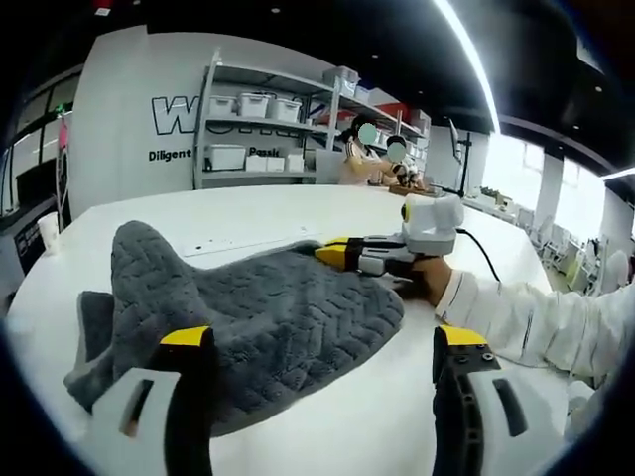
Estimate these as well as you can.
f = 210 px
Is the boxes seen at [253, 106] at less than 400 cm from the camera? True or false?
True

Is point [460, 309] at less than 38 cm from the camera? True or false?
True

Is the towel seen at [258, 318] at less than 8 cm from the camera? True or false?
False

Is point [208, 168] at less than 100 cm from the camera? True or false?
False

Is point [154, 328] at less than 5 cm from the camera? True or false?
False

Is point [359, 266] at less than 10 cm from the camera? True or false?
False

